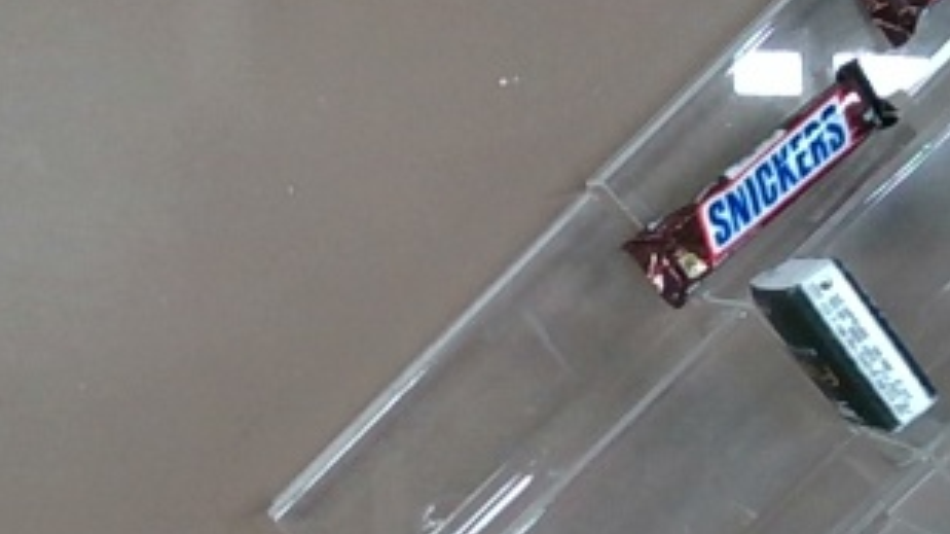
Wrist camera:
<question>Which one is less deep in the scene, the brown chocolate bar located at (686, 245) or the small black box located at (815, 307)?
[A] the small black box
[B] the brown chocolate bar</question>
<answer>A</answer>
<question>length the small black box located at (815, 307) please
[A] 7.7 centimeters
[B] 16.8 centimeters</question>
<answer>A</answer>
